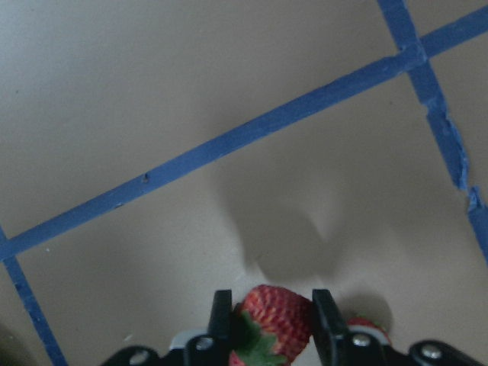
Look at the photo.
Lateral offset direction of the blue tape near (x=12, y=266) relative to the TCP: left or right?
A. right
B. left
B
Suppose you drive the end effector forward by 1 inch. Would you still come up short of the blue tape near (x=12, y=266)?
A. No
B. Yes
B
